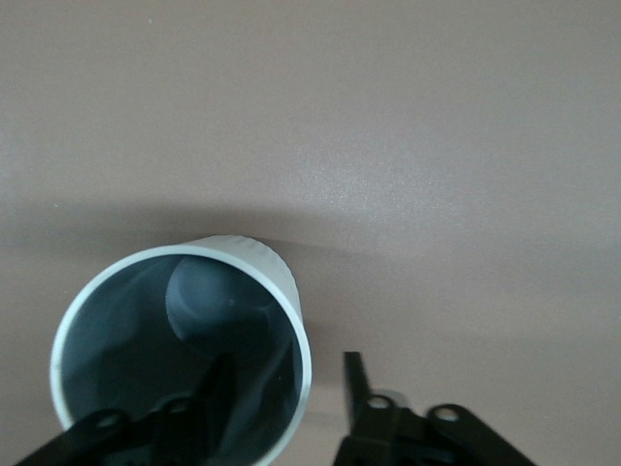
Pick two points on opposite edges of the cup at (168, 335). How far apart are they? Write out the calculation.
True span ~ 7.9 cm
Opposite edges: (67, 311), (310, 370)
Span in the image = sqrt((310 - 67)**2 + (370 - 311)**2) = 250 px
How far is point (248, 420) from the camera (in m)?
0.149
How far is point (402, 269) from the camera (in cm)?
21.1
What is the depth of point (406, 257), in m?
0.210
